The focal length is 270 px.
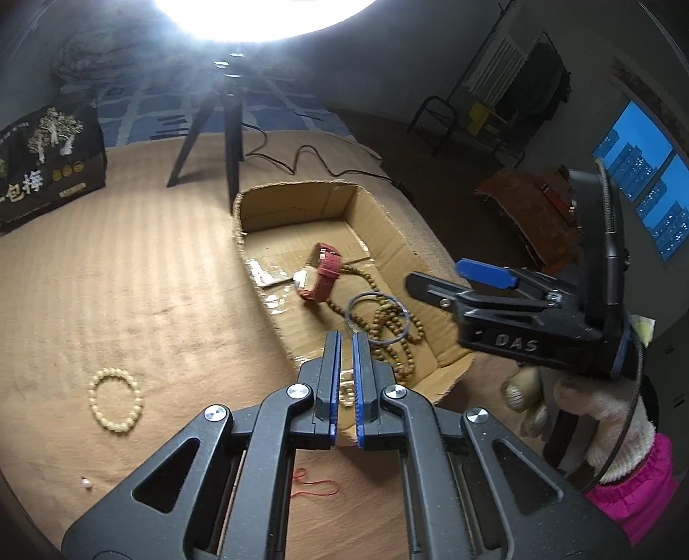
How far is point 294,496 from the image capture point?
0.532 ft

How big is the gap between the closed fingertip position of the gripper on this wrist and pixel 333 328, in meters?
0.142

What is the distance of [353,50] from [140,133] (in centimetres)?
151.4

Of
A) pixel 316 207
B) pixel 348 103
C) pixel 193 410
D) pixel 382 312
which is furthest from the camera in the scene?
pixel 348 103

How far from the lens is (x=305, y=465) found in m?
0.183

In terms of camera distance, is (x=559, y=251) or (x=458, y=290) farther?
(x=559, y=251)

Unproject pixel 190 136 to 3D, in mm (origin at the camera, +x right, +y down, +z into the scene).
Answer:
(-196, -173, 265)

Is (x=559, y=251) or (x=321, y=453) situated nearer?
(x=321, y=453)

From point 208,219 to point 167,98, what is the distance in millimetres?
520

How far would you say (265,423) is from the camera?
6.1cm

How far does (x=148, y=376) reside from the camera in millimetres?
174

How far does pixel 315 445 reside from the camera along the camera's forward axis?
64mm

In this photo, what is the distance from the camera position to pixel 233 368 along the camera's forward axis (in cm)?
21.3

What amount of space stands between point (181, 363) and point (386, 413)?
0.206 metres

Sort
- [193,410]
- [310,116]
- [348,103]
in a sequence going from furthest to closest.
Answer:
[348,103] → [310,116] → [193,410]

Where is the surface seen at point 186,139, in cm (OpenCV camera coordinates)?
(-20.4, -17.2, 26.7)

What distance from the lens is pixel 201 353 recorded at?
208 millimetres

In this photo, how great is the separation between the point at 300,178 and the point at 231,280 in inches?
8.75

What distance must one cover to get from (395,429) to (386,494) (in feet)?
0.688

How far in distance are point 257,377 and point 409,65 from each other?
6.795 feet

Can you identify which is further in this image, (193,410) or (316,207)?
(316,207)

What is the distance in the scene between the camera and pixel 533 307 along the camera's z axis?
4.89 inches

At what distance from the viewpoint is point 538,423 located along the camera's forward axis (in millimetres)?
126

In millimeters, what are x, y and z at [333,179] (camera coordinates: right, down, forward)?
(-19, -159, 440)

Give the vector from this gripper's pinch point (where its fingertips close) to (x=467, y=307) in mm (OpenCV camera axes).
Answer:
(68, -15, 3)

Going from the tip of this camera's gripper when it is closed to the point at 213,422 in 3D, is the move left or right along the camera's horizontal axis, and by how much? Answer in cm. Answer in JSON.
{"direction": "left", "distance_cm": 3.6}

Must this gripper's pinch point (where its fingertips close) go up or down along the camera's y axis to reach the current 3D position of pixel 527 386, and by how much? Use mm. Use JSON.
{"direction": "down", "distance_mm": 46}
